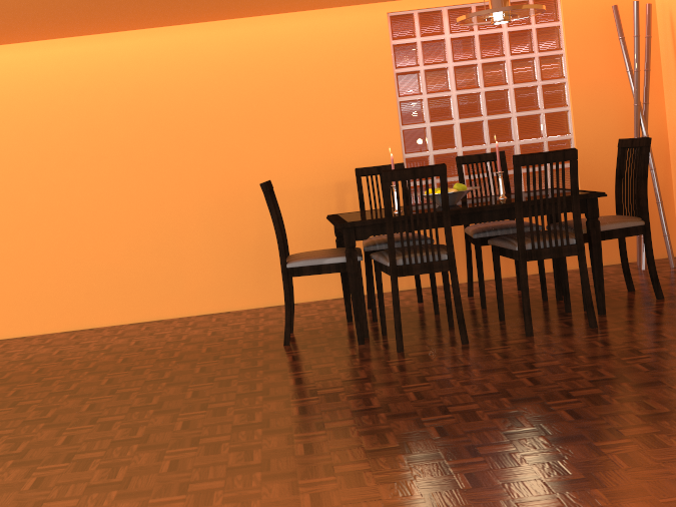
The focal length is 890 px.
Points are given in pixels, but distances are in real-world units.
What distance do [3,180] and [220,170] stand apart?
4.34ft

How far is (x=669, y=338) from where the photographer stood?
368 centimetres

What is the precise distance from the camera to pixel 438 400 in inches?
124

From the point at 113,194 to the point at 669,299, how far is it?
126 inches

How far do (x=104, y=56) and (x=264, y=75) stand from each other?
38.6 inches

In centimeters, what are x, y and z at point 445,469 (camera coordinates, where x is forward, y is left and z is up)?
(250, -29, -59)

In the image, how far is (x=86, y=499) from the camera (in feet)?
8.39

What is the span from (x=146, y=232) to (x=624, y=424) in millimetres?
3439

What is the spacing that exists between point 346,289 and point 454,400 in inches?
65.1

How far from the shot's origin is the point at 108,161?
17.6 ft

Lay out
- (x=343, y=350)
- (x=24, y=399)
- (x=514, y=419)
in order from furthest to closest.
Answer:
(x=343, y=350) > (x=24, y=399) > (x=514, y=419)

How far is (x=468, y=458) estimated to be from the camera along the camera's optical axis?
101 inches

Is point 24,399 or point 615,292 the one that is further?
point 615,292

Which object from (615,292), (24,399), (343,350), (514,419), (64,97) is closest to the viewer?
(514,419)

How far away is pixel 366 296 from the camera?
5.52 m

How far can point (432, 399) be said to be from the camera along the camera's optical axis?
3.18 metres

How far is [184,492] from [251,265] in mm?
3025

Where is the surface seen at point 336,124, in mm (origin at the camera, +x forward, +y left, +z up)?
(5446, 6, 794)

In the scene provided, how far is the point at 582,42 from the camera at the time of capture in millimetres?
5515

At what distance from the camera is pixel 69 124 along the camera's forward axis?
5312 millimetres

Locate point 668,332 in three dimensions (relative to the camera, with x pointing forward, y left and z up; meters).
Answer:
(3.78, -1.37, -0.32)

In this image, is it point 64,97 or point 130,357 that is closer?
point 130,357

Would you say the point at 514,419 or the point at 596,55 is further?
the point at 596,55
